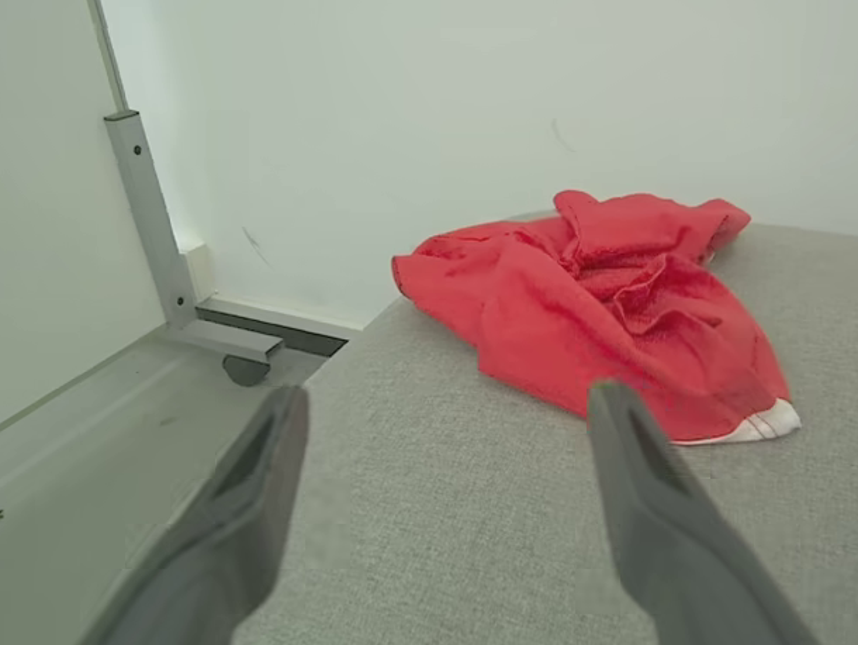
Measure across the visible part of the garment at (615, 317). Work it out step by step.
Physical size ≈ 18.7 cm
Edge pixels: (417, 309), (758, 323)
Apparent size = √((758 − 417)² + (323 − 309)²) = 341 px
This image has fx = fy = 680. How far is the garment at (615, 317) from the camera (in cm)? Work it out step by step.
Distance = focal length × physical size / apparent size = 680 × 18.7 / 341 = 37.3 cm
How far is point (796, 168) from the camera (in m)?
0.66
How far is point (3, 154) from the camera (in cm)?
76.7
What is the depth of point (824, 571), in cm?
25.7
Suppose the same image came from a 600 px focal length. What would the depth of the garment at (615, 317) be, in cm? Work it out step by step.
Distance = focal length × physical size / apparent size = 600 × 18.7 / 341 = 32.9 cm
